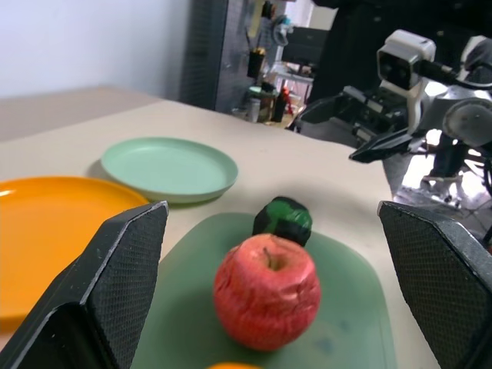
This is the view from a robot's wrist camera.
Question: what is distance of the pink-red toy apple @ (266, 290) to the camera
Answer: 7.4 inches

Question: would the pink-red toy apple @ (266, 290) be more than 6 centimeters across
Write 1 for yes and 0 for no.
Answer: 1

